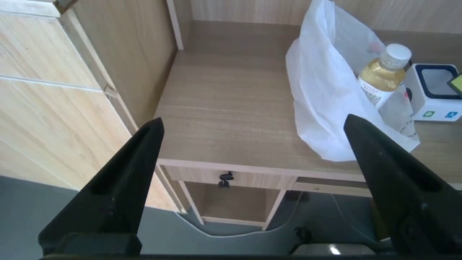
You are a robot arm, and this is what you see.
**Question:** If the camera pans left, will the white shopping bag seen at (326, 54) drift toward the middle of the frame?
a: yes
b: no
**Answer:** b: no

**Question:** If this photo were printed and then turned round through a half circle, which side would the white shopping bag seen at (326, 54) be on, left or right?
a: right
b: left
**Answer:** b: left

